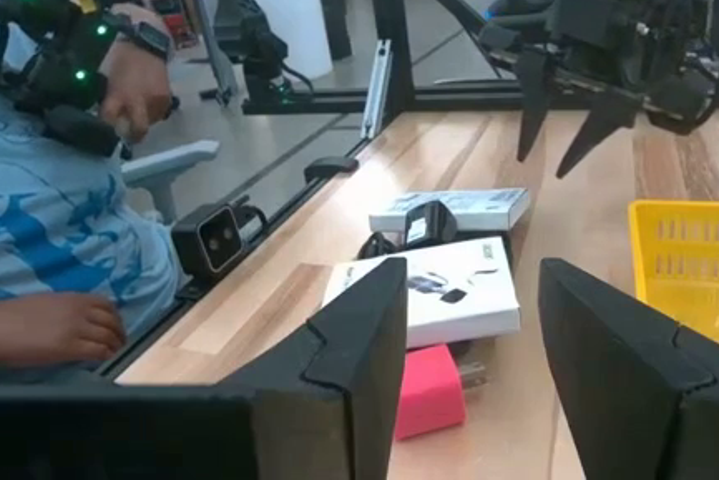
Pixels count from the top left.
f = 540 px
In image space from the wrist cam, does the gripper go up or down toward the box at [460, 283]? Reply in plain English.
To point right at the box at [460, 283], the image-frame shift for the gripper is down.
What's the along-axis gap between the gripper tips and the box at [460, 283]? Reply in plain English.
The along-axis distance from the fingertips to the box at [460, 283] works out to 18.7 centimetres.
